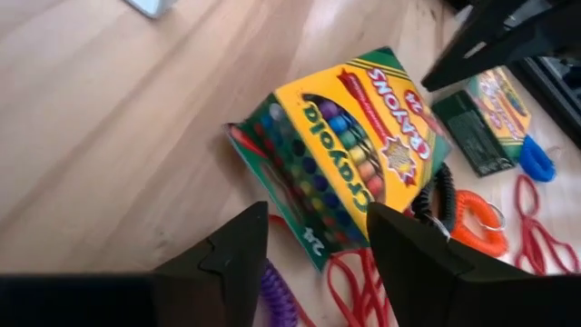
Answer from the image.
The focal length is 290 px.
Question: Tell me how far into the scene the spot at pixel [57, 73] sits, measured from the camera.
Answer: 98 millimeters

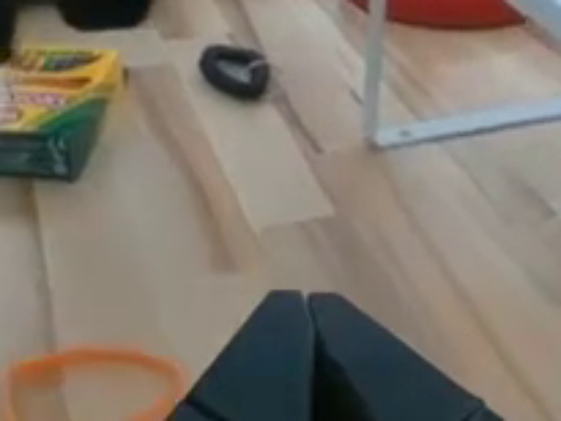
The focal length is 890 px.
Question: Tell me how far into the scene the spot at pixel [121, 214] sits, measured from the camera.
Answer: 417 millimeters

